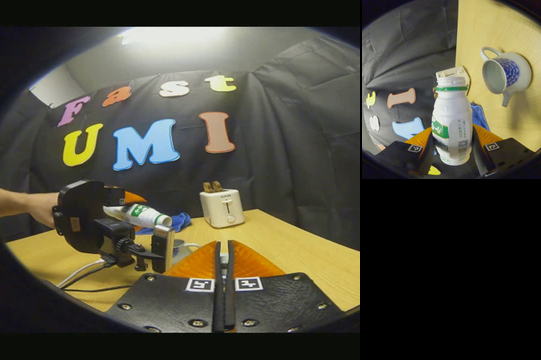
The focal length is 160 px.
> I'd like to know the distance between the white toaster at pixel (x=221, y=207) and the blue cloth at pixel (x=180, y=220). (Unit: meters)
0.202 m
> I'd like to know the distance between the spot at (x=269, y=143) and the spot at (x=272, y=248). (Unit: meters)
0.620 m
> I'd like to know the distance between the spot at (x=303, y=75) and the wooden table at pixel (x=303, y=249). (Unit: meters)
0.829 m
> I'd like to know the distance between the spot at (x=182, y=233) and the spot at (x=252, y=179). (Unit: meters)
0.463 m
